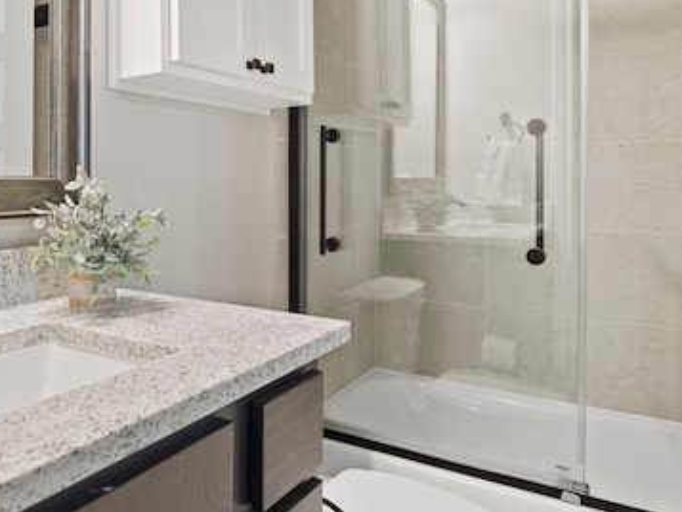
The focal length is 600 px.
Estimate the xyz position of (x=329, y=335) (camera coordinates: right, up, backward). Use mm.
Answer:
(-21, -117, -915)

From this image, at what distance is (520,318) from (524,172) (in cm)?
48

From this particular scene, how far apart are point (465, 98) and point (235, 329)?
1526 millimetres

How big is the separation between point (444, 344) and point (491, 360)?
19 cm

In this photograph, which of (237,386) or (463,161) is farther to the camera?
(463,161)

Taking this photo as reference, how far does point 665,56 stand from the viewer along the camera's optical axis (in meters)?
2.19

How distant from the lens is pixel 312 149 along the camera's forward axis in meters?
2.13

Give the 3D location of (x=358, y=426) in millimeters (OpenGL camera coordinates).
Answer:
(47, -580, -2130)

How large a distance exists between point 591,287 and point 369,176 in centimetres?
90

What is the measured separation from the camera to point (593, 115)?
230 centimetres

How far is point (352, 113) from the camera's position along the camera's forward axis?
2195mm

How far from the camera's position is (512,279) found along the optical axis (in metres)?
2.11

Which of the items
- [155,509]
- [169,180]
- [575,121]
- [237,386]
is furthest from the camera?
[575,121]

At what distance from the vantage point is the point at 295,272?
83.1 inches

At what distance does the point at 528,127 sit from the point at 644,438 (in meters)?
1.13

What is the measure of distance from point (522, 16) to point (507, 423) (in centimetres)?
130

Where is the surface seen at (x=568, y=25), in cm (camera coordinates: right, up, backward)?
(69, 71, -194)

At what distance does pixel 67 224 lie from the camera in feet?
3.21

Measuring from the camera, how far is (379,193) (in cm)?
228

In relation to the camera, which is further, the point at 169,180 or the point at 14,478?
the point at 169,180

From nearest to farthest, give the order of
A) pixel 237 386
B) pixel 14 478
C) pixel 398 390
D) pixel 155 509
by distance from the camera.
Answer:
pixel 14 478 < pixel 155 509 < pixel 237 386 < pixel 398 390

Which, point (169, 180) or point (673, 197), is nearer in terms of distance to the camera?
point (169, 180)

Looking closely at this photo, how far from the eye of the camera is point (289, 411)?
0.82 metres
